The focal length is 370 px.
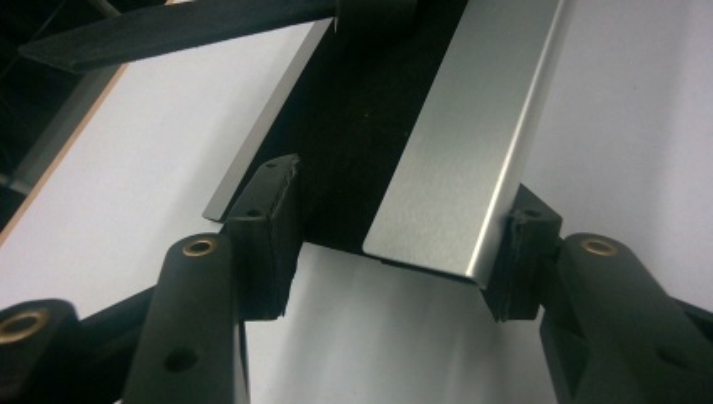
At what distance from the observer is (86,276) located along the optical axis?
223 millimetres

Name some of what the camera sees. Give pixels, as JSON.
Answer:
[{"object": "outer silver wall", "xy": [470, 143]}]

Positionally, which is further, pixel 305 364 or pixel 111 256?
pixel 111 256

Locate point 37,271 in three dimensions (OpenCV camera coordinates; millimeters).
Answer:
(-226, 49, 257)

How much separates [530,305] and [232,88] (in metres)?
0.230

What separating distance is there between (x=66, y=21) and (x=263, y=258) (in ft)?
6.311

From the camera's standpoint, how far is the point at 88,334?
0.064 m

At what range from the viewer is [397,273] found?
0.128m

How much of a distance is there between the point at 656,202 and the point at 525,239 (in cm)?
5.7

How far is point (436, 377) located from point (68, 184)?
337 mm

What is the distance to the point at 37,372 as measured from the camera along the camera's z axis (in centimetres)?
5.1

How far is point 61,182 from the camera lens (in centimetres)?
31.1

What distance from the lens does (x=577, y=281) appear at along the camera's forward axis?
0.065 meters

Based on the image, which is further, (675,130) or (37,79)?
(37,79)

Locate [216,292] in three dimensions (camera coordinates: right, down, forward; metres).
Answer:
(-0.024, 0.015, 0.061)

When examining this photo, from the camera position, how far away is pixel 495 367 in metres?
0.101

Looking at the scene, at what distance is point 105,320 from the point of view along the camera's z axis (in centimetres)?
6.5

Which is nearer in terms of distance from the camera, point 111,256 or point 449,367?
point 449,367
